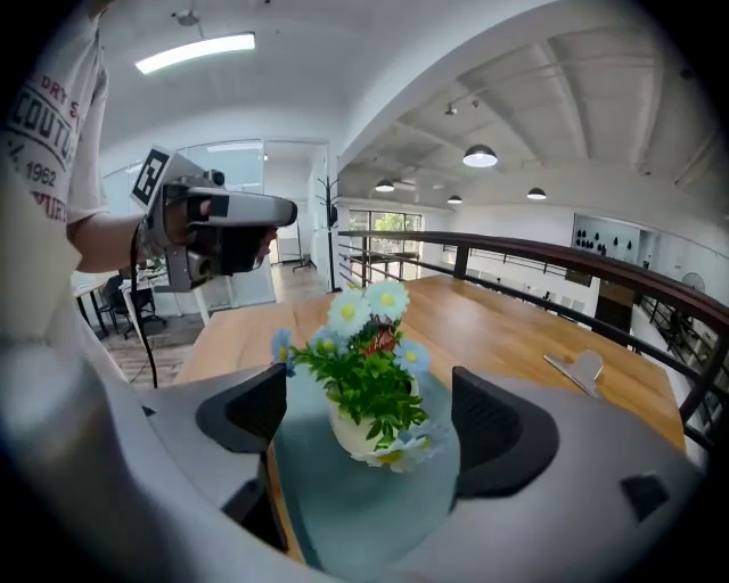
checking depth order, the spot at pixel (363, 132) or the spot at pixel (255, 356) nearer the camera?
The spot at pixel (255, 356).

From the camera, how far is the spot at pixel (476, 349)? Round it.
32 cm.

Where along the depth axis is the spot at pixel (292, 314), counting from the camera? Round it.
47 cm.

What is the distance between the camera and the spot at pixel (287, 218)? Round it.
14 cm.

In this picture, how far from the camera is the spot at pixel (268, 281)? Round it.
241 cm.

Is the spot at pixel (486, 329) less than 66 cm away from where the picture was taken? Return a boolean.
True

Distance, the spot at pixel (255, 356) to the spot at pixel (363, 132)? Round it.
229 cm.

